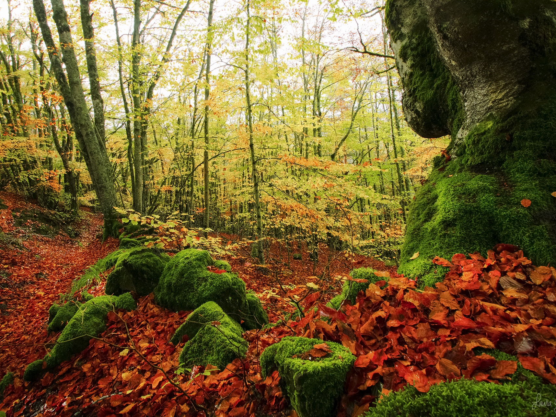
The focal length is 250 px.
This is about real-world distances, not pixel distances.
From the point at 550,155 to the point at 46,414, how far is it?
5.50m

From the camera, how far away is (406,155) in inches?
463

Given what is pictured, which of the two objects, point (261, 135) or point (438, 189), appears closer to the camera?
point (438, 189)

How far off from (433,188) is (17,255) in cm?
1132

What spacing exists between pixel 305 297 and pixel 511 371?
1.74 meters

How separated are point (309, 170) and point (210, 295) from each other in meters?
4.44

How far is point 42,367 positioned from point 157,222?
271 cm

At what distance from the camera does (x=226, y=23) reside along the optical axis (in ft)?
24.2

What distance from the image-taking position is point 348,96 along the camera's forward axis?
14768 mm

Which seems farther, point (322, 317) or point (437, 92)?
point (437, 92)

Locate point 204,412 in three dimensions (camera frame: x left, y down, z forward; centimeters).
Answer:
(54, 151, 184)

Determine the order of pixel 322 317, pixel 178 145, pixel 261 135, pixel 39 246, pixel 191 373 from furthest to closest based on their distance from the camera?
pixel 178 145, pixel 39 246, pixel 261 135, pixel 191 373, pixel 322 317

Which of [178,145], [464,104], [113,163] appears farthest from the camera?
[113,163]

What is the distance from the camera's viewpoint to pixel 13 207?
37.8ft

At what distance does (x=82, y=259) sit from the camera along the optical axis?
9155 mm

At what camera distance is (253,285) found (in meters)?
6.67

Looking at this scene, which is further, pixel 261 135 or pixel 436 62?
pixel 261 135

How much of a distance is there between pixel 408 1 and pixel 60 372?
6415mm

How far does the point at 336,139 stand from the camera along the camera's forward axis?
14741mm

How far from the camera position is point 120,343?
343cm

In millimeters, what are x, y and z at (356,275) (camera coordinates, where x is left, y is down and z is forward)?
(-728, 620, 2279)

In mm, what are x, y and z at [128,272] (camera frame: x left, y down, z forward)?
(2635, 1118, 4414)

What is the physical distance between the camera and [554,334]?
120 centimetres
